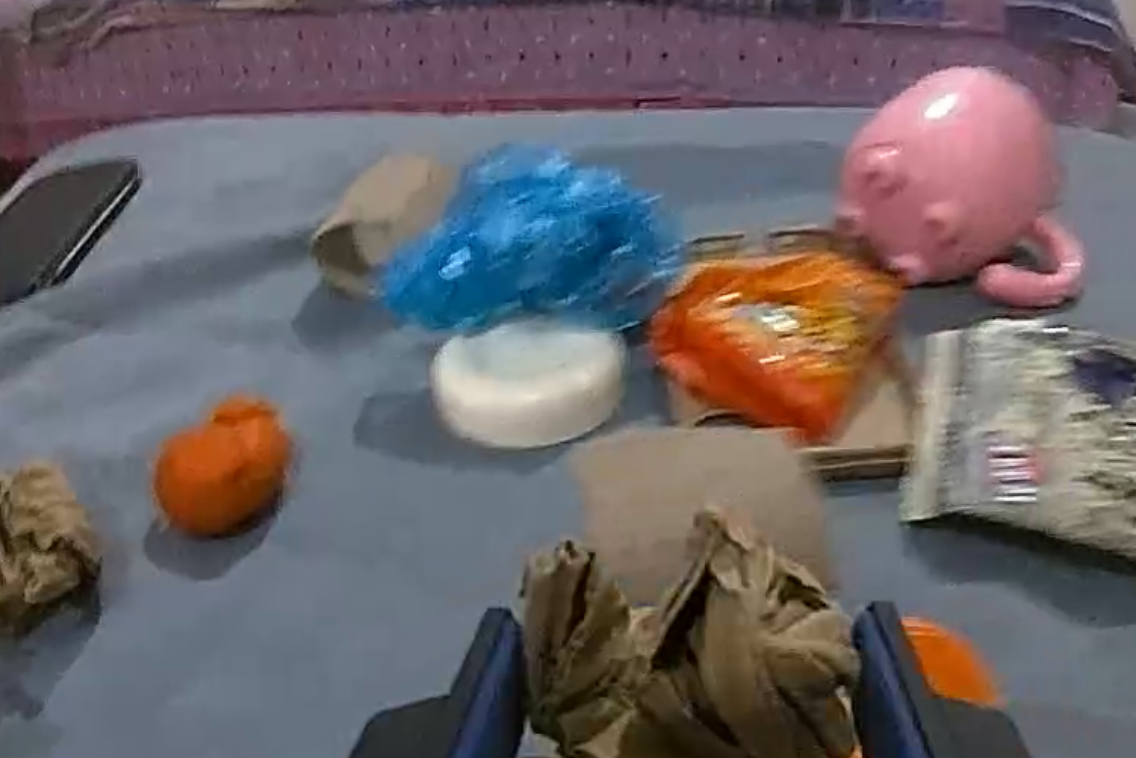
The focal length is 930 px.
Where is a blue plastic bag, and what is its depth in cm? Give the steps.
Pixel: (530, 247)
Opposite edges: (413, 240), (679, 240)
Size in pixels = 679 - 413 = 266 px
Physical size ≈ 8.4 cm
Depth = focal length × physical size / size in pixels = 930 × 8.4 / 266 = 29.4 cm
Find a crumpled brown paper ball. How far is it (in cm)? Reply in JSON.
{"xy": [26, 549], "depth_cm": 19.0}
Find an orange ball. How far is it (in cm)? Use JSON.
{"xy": [223, 466], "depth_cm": 23.0}
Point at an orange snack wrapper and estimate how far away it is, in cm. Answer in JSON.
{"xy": [779, 338], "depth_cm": 27.8}
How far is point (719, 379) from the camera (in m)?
0.278
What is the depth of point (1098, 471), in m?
0.228
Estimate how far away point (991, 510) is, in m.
0.221
